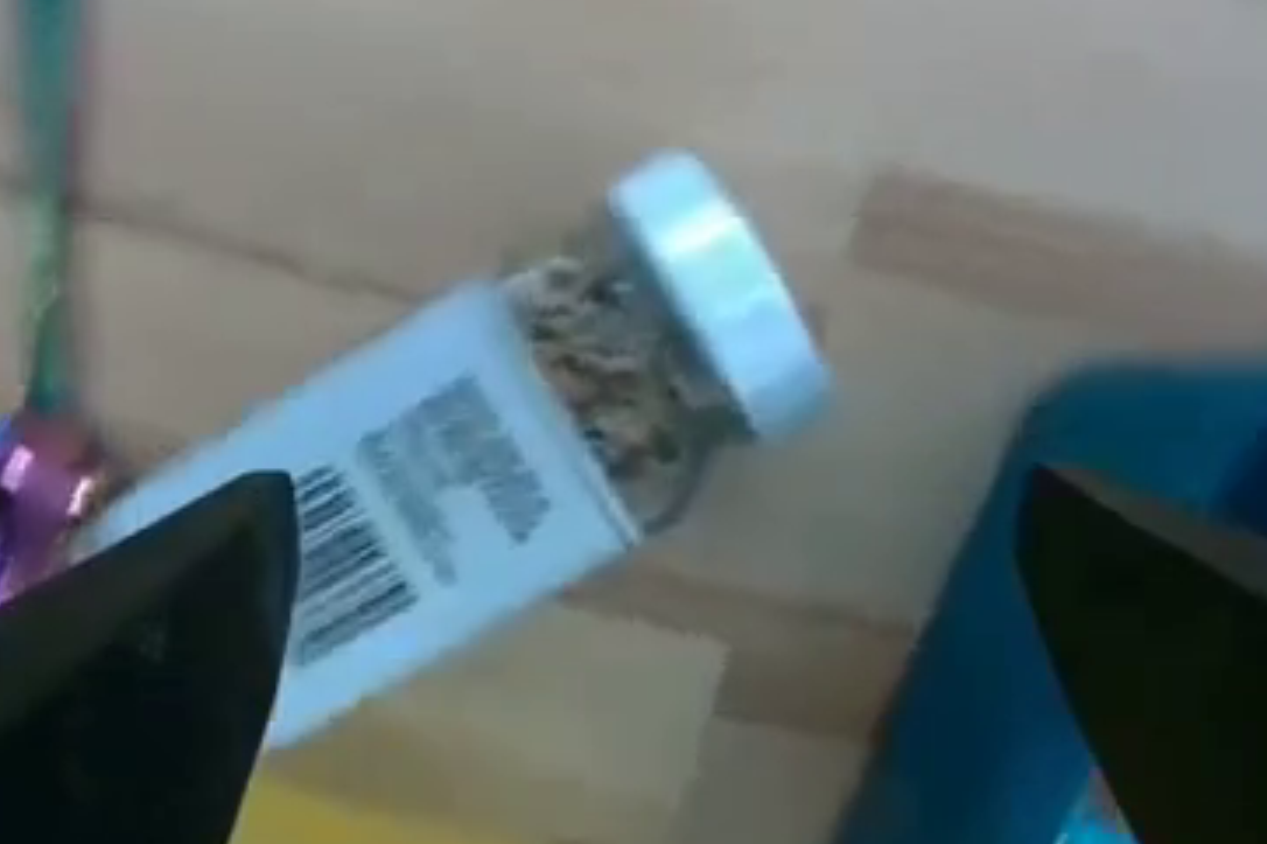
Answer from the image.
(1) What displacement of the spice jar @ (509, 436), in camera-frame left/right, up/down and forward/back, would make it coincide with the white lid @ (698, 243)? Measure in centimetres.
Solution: right by 2.5 centimeters, up by 2.5 centimeters, back by 0.3 centimeters
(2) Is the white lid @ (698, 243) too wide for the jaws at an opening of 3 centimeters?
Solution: no
